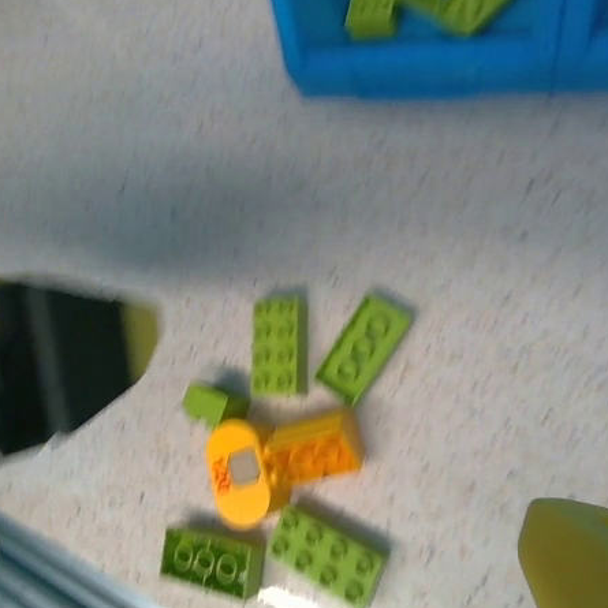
**Question:** In image coordinates, is the lime green brick at (321, 552) located right or left of the blue bin at (552, 41)?
A) left B) right
**Answer:** A) left

**Question:** Along the gripper's pointing axis, does a displacement of 10 centimeters bring the fingertips beyond the plane level with the blue bin at (552, 41)?
A) Yes B) No
**Answer:** B) No

**Question:** Tell me whether the lime green brick at (321, 552) needs to go down or up in the image to reach the blue bin at (552, 41).
A) up B) down
**Answer:** A) up

